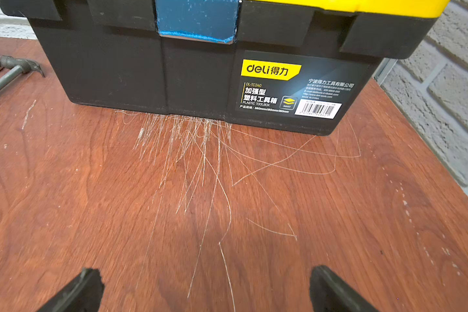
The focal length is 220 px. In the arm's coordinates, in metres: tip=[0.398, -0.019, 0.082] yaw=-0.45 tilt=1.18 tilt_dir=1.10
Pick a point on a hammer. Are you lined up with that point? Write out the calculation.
Hammer: pixel (20, 69)
Where the gripper would land, going straight down: (205, 310)
Gap right in the image ≈ -0.256 m
Gap up in the image ≈ 0.252 m
Image right, in the arm's axes = (cos(yaw), sin(yaw)) = (cos(-0.45), sin(-0.45)) = (0.900, -0.435)
Image up, in the arm's axes = (-sin(yaw), cos(yaw)) = (0.435, 0.900)
Move = gap right × image right + gap up × image up = -0.256 × (0.900, -0.435) + 0.252 × (0.435, 0.900) = (-0.121, 0.338) m
Goal = tip + move = (0.398, -0.019) + (-0.121, 0.338) = (0.277, 0.319) m
Length of the move = √((-0.121)² + 0.338²) = 0.359 m
Lined up (within 0.02 m)? 0.359 ≥ 0.02, so no
